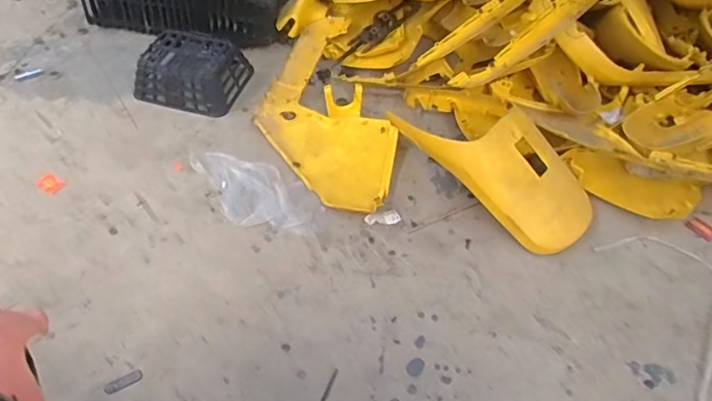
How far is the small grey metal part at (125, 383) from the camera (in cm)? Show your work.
Edge pixels: (104, 391), (142, 373)
Actual size ≈ 8.4 cm
Size in the image = √((142 - 104)² + (391 - 373)²) = 42 px
Focal length ≈ 520 px
Depth = focal length · actual size / size in the image = 520 · 8.4 / 42 = 104.0 cm
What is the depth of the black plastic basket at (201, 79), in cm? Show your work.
Edge pixels: (138, 58), (247, 83)
Actual size ≈ 34.4 cm
Size in the image = √((247 - 138)² + (83 - 58)²) = 112 px
Depth = focal length · actual size / size in the image = 520 · 34.4 / 112 = 159.7 cm
